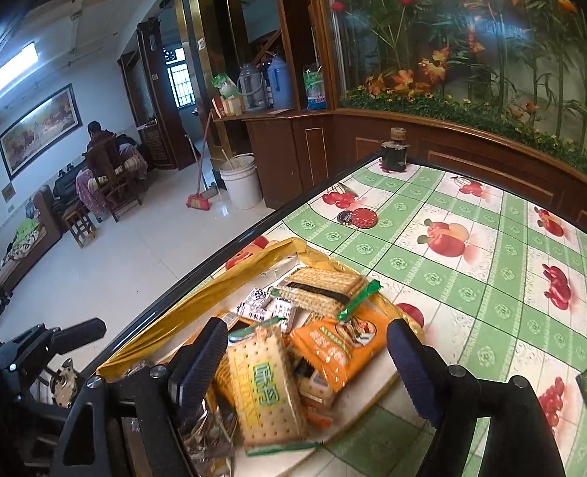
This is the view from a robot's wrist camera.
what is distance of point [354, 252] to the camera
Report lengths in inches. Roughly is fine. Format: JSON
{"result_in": 13}

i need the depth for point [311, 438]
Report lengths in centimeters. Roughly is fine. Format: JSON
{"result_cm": 12}

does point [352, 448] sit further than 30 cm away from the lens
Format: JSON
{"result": false}

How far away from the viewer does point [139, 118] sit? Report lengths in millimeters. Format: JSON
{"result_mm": 3521}

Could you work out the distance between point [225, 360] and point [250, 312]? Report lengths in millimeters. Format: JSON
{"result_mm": 66}

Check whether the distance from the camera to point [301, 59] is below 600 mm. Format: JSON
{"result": false}

